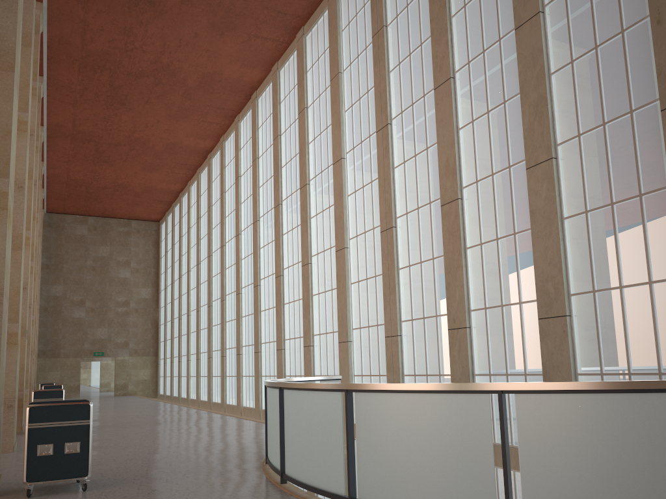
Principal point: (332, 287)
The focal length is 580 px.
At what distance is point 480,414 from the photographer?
21.5ft

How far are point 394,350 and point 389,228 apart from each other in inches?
156

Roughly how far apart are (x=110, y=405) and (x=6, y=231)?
3119 centimetres

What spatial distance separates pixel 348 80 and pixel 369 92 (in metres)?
1.97

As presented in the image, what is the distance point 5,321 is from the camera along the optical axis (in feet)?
35.7

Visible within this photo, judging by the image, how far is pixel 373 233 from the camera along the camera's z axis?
65.2 feet

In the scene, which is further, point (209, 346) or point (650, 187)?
point (209, 346)

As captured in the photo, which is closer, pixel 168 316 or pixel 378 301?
pixel 378 301

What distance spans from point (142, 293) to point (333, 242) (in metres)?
39.3

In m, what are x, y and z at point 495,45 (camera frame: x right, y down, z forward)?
(4.16, -6.19, 14.70)

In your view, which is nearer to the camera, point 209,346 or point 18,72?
point 18,72

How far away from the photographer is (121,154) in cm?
4038

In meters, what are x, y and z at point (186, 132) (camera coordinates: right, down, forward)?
(-9.46, -9.97, 37.13)

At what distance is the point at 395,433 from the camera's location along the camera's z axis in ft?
24.1

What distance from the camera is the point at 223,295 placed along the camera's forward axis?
3625cm

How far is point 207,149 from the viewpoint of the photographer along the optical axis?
131 ft

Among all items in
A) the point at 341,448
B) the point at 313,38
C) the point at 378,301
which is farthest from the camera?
the point at 313,38

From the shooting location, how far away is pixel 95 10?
2438 centimetres

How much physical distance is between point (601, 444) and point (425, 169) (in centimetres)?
1260

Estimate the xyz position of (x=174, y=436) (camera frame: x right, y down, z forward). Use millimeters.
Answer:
(-4990, 4723, 18133)

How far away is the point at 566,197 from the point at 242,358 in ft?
76.6

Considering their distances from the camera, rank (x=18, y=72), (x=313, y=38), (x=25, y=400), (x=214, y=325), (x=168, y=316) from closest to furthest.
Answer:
(x=18, y=72) → (x=313, y=38) → (x=25, y=400) → (x=214, y=325) → (x=168, y=316)

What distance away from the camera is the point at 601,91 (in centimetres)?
1176
